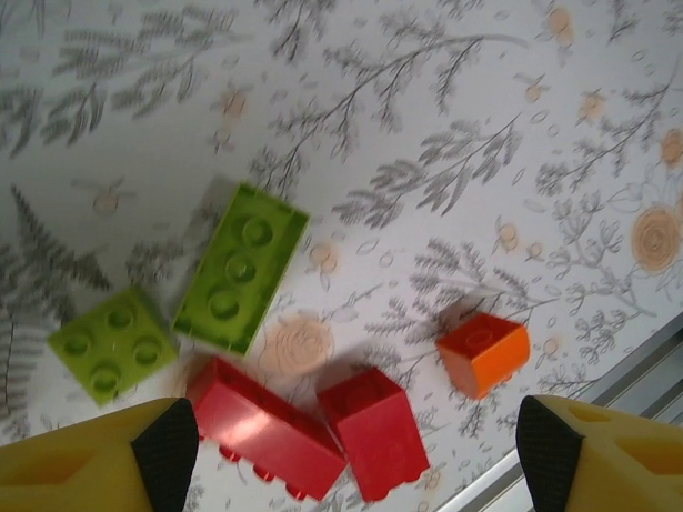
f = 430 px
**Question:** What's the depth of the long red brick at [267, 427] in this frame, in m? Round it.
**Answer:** 0.16

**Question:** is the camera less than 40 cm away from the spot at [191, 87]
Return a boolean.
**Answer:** true

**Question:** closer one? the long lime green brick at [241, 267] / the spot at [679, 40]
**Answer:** long lime green brick at [241, 267]

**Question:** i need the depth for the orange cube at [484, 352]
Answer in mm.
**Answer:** 187

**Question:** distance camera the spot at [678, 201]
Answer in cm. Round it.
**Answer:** 26

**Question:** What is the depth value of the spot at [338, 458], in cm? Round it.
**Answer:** 17

